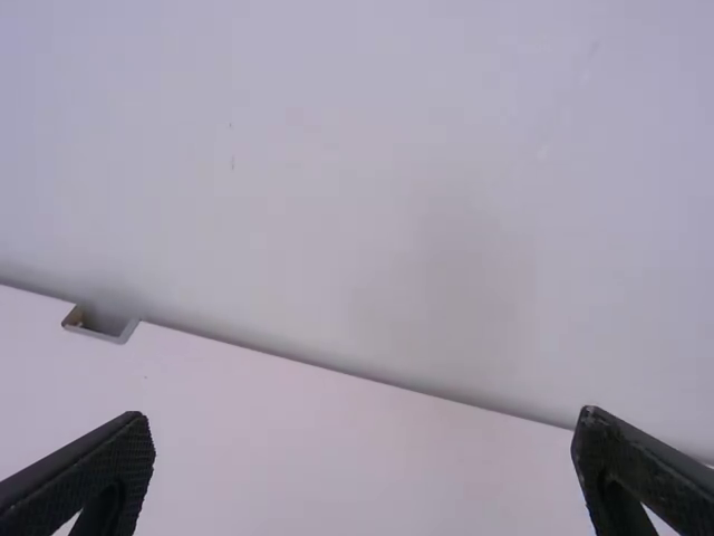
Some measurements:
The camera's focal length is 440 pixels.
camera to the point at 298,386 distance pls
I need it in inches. The point at 298,386 sits about 17.0 inches away.
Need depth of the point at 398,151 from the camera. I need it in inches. It's about 11.9 inches away.
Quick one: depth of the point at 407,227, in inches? The point at 407,227 sits about 13.5 inches away.
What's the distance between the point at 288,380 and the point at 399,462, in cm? Just about 13.2 centimeters.
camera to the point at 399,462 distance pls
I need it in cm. It's 40.1 centimeters away.
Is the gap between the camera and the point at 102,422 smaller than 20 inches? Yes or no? Yes.
